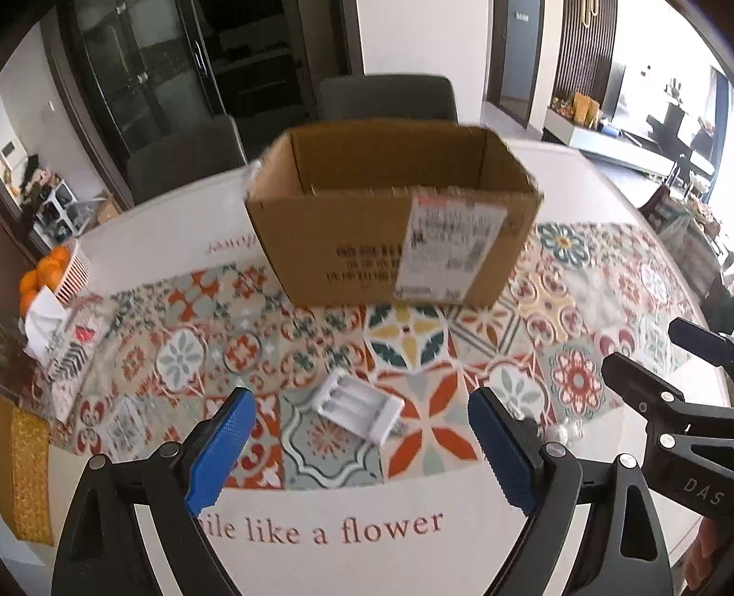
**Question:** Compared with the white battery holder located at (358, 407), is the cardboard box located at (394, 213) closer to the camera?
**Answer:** yes

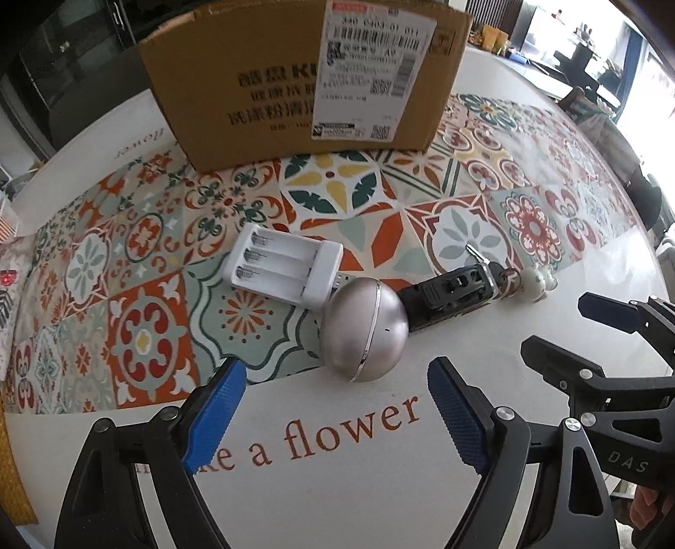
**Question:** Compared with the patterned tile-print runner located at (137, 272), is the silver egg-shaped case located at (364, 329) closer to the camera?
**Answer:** yes

